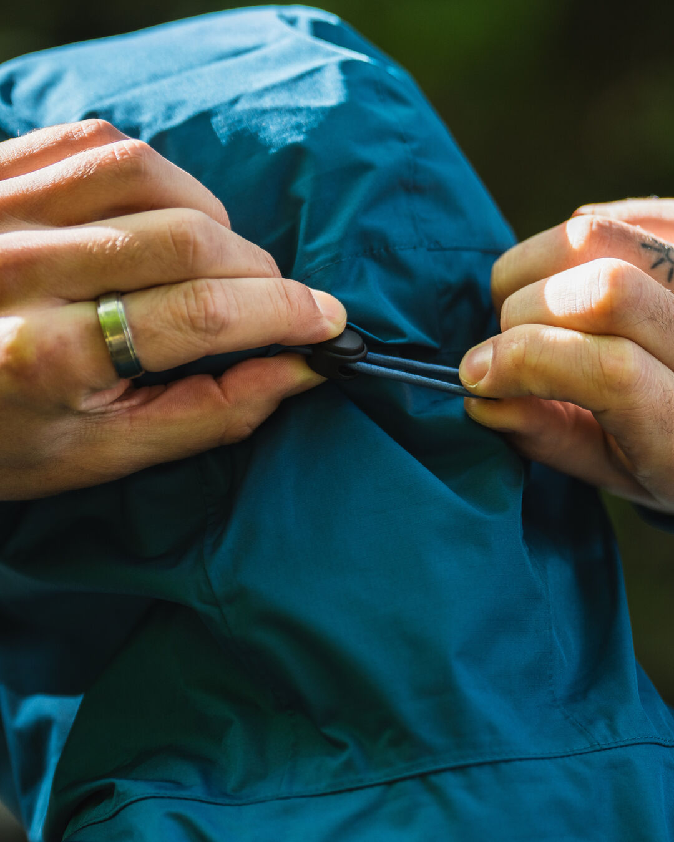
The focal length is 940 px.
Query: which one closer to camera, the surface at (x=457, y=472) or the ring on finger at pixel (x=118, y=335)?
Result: The ring on finger at pixel (x=118, y=335) is closer.
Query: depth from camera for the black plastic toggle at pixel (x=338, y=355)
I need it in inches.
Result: Close to 9.9 inches.
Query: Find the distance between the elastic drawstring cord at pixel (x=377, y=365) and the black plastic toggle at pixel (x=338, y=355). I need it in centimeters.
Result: Close to 1.6 centimeters.
